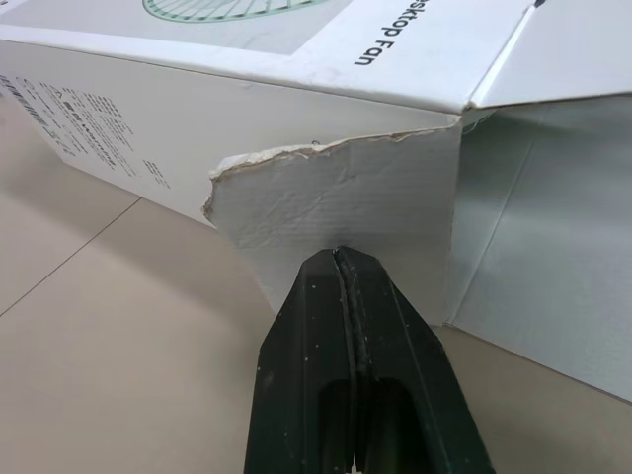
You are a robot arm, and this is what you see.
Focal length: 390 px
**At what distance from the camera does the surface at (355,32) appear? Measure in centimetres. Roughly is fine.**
The surface at (355,32) is at a depth of 10 centimetres.

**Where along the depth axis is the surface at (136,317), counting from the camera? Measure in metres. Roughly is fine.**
The distance between the lens and the surface at (136,317) is 0.15 metres.

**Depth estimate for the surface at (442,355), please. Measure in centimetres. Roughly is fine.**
Seen from the camera, the surface at (442,355) lies at a depth of 6 centimetres.

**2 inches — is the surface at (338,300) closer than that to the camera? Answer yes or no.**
no

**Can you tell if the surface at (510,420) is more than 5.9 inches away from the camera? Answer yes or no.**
no

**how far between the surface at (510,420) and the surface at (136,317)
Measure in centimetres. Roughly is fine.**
The surface at (510,420) and the surface at (136,317) sit about 13 centimetres from each other.

